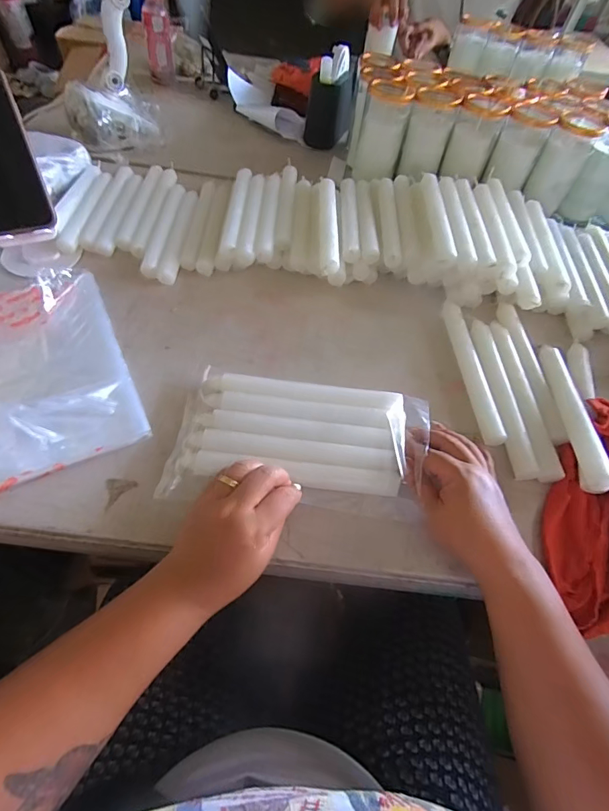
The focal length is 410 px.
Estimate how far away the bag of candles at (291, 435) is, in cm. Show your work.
Edge pixels: (159, 483), (419, 515)
Actual size ≈ 24.8 cm
Size in pixels = √((419 - 159)² + (515 - 483)²) = 262 px
Distance from the camera = focal length × actual size / size in pixels = 410 × 24.8 / 262 = 38.8 cm
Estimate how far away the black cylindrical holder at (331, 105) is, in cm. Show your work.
Edge pixels: (351, 70), (309, 147)
Actual size ≈ 16.5 cm
Size in pixels = √((351 - 309)² + (147 - 70)²) = 88 px
Distance from the camera = focal length × actual size / size in pixels = 410 × 16.5 / 88 = 76.9 cm
